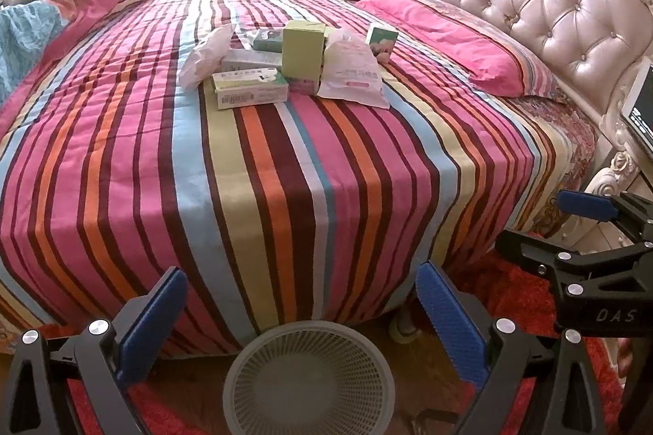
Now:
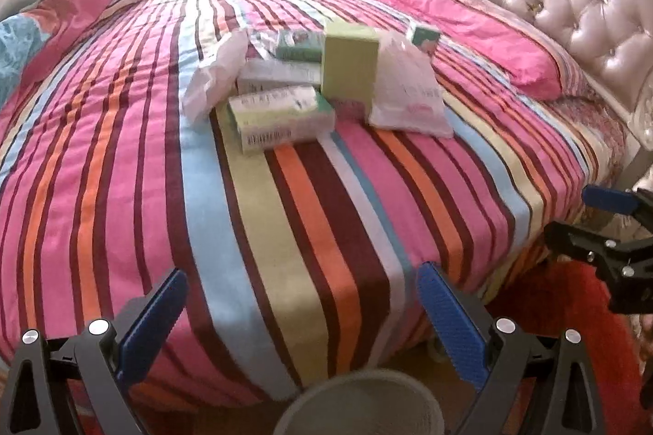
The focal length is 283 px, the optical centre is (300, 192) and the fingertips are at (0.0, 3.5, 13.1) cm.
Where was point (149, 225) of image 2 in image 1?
[145, 149]
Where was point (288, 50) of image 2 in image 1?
[262, 42]
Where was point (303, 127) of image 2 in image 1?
[263, 93]
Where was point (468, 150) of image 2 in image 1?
[400, 119]
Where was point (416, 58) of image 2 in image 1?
[361, 49]
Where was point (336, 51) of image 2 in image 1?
[291, 40]
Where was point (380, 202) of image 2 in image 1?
[312, 145]
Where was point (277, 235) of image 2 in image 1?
[233, 157]
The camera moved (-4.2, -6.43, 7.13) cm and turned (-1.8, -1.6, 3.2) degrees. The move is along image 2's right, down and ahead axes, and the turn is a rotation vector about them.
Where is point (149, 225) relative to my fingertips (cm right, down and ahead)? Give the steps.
In image 1: (145, 149)
Lens distortion: too large to triangulate
Estimated depth ≈ 17.7 cm
Right of the camera ≈ -10.6 cm
Down from the camera ≈ 2.3 cm
Offset = (right, down, depth) - fingertips = (-10.6, 2.3, 17.7) - (0.0, 3.5, 13.1) = (-10.6, -1.2, 4.6) cm
Between the fingers? no
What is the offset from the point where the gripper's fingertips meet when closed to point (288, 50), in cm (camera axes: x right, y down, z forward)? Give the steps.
In image 1: (262, 42)
Lens distortion: too large to triangulate
Estimated depth ≈ 27.9 cm
Right of the camera ≈ -1.4 cm
Down from the camera ≈ -15.4 cm
Offset = (right, down, depth) - fingertips = (-1.4, -15.4, 27.9) - (0.0, 3.5, 13.1) = (-1.4, -18.9, 14.8) cm
Between the fingers? no
